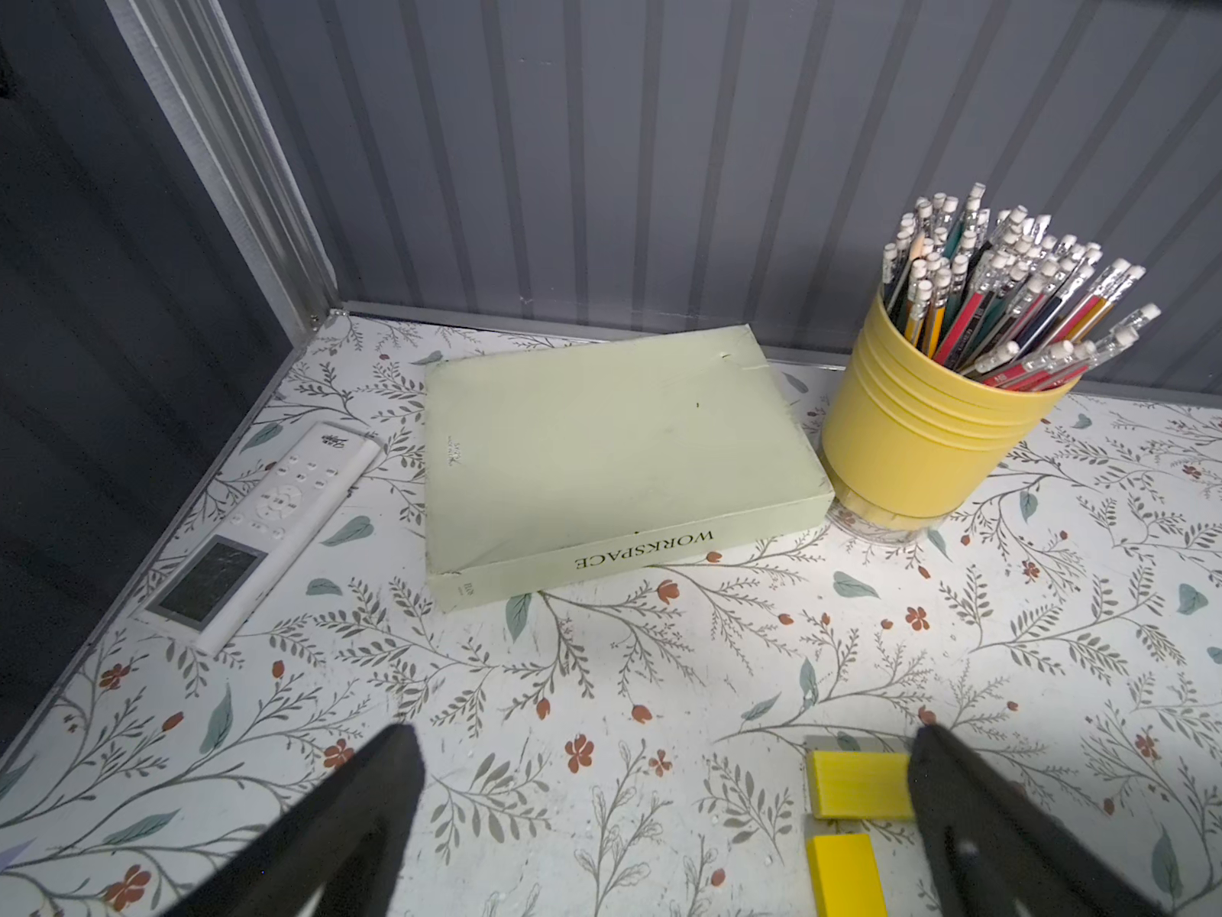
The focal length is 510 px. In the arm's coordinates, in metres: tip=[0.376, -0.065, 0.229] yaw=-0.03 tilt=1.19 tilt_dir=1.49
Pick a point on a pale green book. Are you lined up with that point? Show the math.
Pale green book: at (605, 444)
Where the gripper would land if lowered straight down: (615, 867)
Error right in the picture ≈ -0.022 m
Error up in the picture ≈ 0.223 m
Picture right, in the arm's axes = (cos(yaw), sin(yaw)) = (cos(-0.03), sin(-0.03)) = (1.000, -0.030)
Picture up, in the arm's axes = (-sin(yaw), cos(yaw)) = (0.030, 1.000)
Move = error right × picture right + error up × picture up = -0.022 × (1.000, -0.030) + 0.223 × (0.030, 1.000) = (-0.015, 0.224) m
Goal = tip + move = (0.376, -0.065) + (-0.015, 0.224) = (0.361, 0.159) m
Distance to move = √((-0.015)² + 0.224²) = 0.225 m
Lined up (within 0.02 m)? 0.225 ≥ 0.02, so no
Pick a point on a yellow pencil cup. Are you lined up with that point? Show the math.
Yellow pencil cup: at (929, 428)
Where the gripper would land if lowered straight down: (615, 867)
Error right in the picture ≈ 0.162 m
Error up in the picture ≈ 0.178 m
Picture right, in the arm's axes = (cos(yaw), sin(yaw)) = (cos(-0.03), sin(-0.03)) = (1.000, -0.030)
Picture up, in the arm's axes = (-sin(yaw), cos(yaw)) = (0.030, 1.000)
Move = error right × picture right + error up × picture up = 0.162 × (1.000, -0.030) + 0.178 × (0.030, 1.000) = (0.167, 0.173) m
Goal = tip + move = (0.376, -0.065) + (0.167, 0.173) = (0.543, 0.108) m
Distance to move = √(0.167² + 0.173²) = 0.240 m
Lined up (within 0.02 m)? 0.240 ≥ 0.02, so no
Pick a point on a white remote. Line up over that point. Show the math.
White remote: at (270, 525)
Where the gripper would land if lowered straight down: (615, 867)
Error right in the picture ≈ -0.234 m
Error up in the picture ≈ 0.165 m
Picture right, in the arm's axes = (cos(yaw), sin(yaw)) = (cos(-0.03), sin(-0.03)) = (1.000, -0.030)
Picture up, in the arm's axes = (-sin(yaw), cos(yaw)) = (0.030, 1.000)
Move = error right × picture right + error up × picture up = -0.234 × (1.000, -0.030) + 0.165 × (0.030, 1.000) = (-0.229, 0.172) m
Goal = tip + move = (0.376, -0.065) + (-0.229, 0.172) = (0.147, 0.107) m
Distance to move = √((-0.229)² + 0.172²) = 0.286 m
Lined up before moving (within 0.02 m)? 0.286 ≥ 0.02, so no
